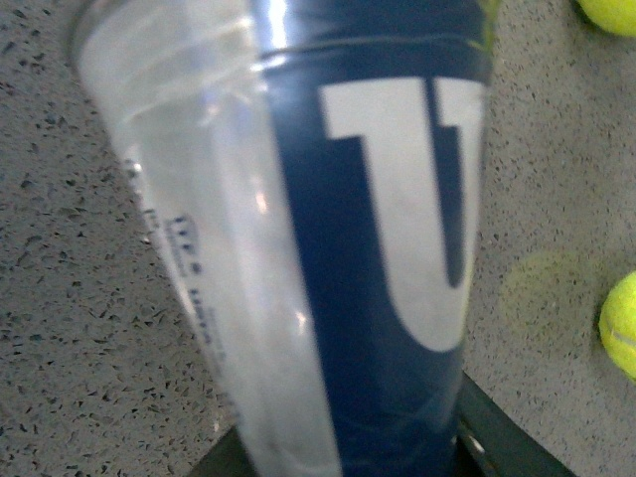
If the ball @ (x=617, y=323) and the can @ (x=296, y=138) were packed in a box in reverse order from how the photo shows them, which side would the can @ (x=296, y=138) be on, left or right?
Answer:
Right
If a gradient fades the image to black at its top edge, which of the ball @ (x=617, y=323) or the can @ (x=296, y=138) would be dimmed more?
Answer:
The can
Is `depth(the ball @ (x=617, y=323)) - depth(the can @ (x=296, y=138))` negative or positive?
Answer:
Positive
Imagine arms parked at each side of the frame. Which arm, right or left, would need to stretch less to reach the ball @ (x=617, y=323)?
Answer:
Right
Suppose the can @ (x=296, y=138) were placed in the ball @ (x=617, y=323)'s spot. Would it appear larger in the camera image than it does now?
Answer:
No
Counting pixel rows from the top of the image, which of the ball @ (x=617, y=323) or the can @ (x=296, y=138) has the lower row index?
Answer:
The can
